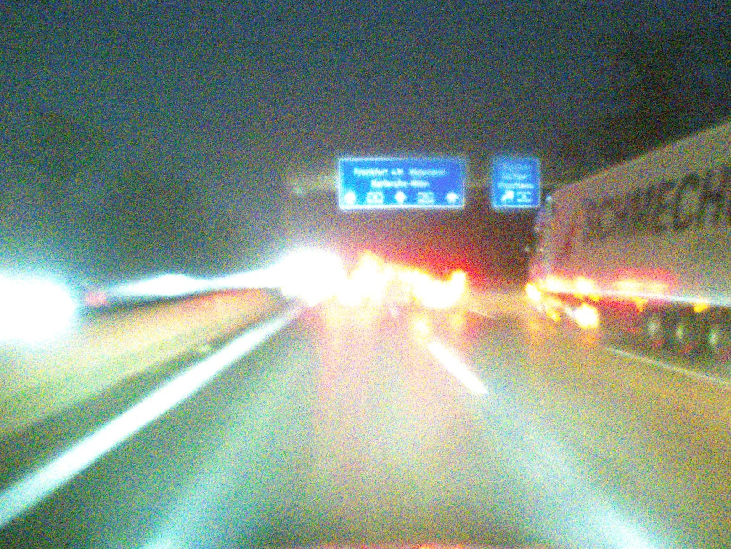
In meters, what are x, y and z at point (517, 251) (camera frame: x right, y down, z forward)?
(11.18, -1.60, 54.21)

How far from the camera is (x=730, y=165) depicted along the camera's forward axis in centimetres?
1231

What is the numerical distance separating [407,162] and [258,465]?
49.1m

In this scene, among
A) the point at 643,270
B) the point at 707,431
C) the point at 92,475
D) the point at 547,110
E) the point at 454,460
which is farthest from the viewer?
the point at 547,110

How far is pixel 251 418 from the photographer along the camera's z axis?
7.67 metres

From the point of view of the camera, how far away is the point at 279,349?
14032 millimetres

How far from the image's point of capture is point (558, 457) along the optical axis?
20.0ft

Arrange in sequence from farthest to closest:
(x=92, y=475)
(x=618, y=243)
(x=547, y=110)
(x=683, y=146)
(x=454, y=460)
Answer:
1. (x=547, y=110)
2. (x=618, y=243)
3. (x=683, y=146)
4. (x=454, y=460)
5. (x=92, y=475)

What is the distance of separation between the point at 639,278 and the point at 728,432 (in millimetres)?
9440

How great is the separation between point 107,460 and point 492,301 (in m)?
49.9

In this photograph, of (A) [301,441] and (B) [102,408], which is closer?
(A) [301,441]

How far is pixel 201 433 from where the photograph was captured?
22.9 ft

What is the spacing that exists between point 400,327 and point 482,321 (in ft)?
20.1

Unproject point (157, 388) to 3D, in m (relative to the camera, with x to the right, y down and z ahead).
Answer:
(-2.71, 1.41, 9.66)

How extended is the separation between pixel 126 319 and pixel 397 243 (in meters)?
43.7

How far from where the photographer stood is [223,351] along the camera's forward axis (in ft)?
44.0

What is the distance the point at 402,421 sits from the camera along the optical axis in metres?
7.64

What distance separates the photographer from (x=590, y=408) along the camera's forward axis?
8.58 m

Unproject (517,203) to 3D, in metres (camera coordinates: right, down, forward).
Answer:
(11.18, -4.94, 54.09)

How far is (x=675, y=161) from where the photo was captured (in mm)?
14485

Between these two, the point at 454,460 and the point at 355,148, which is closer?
the point at 454,460

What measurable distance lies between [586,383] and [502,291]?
44.7 metres

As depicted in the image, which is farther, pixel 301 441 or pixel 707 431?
pixel 707 431
